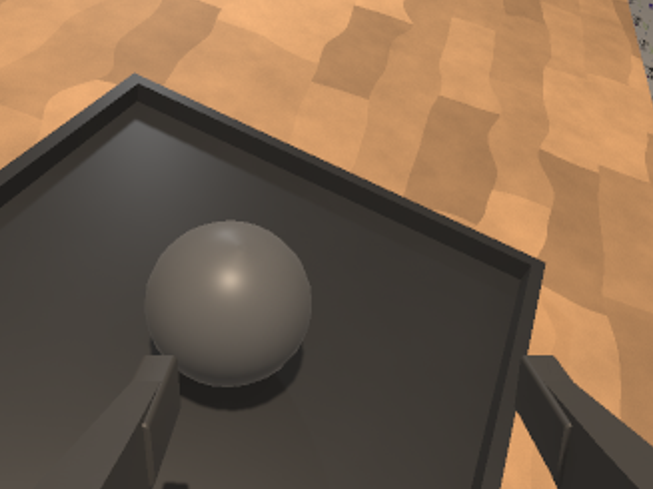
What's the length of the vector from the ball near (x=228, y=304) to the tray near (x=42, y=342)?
Roughly 9.3 cm.
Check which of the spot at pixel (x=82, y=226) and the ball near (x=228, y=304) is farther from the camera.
The spot at pixel (x=82, y=226).
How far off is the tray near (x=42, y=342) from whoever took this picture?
Roughly 26.2 cm.
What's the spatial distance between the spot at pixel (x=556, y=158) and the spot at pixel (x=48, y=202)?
Roughly 34.4 cm.
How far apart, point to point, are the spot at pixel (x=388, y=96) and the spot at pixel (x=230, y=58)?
Roughly 11.6 cm.
